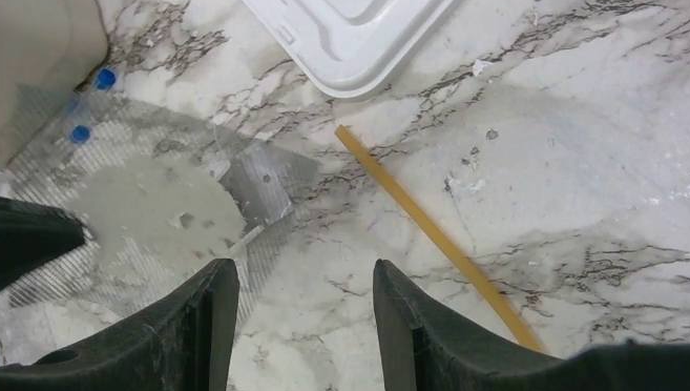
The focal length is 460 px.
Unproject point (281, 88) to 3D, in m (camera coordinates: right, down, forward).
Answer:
(-0.044, -0.073, 0.313)

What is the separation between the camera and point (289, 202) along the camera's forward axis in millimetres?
304

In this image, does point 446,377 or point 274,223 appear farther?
point 274,223

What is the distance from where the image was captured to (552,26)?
0.760ft

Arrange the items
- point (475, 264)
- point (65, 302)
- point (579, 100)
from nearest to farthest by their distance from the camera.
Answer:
1. point (579, 100)
2. point (475, 264)
3. point (65, 302)

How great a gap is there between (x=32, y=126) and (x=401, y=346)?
0.50 meters

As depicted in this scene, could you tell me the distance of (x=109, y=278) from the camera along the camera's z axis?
15.97 inches

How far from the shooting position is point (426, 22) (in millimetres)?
254

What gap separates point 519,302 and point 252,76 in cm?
22.8

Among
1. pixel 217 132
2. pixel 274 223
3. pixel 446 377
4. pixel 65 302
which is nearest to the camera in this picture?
pixel 446 377

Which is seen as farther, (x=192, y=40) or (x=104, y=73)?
(x=104, y=73)

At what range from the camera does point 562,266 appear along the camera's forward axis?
22.6 centimetres

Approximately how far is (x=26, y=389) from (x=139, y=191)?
375 millimetres

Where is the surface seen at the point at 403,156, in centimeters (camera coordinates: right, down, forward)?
(3.4, -2.3, 26.8)

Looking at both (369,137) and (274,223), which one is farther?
(274,223)

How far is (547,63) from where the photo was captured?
0.762 ft

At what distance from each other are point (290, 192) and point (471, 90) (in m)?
0.13

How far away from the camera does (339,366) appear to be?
285mm

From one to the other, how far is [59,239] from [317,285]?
0.15 meters

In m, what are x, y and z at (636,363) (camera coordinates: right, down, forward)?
(0.021, 0.012, 0.034)

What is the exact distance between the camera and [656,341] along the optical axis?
207 millimetres

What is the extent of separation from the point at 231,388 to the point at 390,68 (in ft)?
0.82

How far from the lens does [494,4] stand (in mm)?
246
